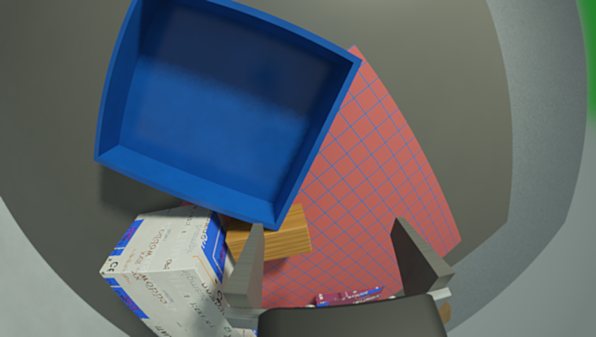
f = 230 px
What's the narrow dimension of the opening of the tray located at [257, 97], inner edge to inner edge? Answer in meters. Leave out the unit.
0.143

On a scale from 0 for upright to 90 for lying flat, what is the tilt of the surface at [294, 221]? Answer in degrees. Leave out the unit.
0

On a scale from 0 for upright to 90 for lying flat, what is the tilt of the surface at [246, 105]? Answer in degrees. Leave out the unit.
90

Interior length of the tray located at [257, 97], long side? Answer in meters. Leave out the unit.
0.169

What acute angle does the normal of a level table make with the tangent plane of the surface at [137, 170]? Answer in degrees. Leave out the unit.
1

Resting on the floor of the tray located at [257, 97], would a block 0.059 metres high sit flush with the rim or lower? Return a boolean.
false

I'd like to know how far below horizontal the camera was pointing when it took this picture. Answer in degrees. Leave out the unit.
67

